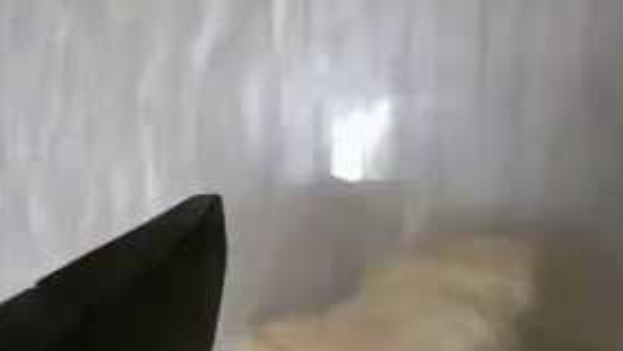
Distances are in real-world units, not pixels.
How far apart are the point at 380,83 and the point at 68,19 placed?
7.1 cm

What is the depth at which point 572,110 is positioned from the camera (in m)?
0.132

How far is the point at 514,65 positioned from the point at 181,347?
8.0cm

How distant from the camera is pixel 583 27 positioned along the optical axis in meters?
0.130

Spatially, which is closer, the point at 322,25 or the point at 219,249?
the point at 219,249

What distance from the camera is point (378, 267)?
0.441 ft

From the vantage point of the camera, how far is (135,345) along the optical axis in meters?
0.080

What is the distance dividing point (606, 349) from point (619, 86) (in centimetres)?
4.9

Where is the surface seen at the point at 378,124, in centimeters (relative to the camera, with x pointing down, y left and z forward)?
(-1.0, -1.3, 14.2)

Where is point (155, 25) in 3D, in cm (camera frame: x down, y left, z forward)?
(-3.2, 3.3, 15.5)

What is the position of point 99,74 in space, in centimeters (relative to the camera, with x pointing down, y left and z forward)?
(-2.2, 4.6, 15.9)

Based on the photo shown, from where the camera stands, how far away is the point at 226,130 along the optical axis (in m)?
0.153

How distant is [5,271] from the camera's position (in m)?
0.170

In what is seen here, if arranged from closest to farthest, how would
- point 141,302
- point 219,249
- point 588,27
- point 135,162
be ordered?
point 141,302 < point 219,249 < point 588,27 < point 135,162

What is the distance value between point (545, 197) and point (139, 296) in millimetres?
83

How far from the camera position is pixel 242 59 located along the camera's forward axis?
15.0cm

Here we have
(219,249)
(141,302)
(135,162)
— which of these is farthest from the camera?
(135,162)

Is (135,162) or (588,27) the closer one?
(588,27)

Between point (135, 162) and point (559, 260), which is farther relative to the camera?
point (135, 162)

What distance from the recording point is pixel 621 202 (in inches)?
5.13

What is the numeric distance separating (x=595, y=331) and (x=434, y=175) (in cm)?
4.1

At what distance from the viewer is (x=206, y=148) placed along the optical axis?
154 mm
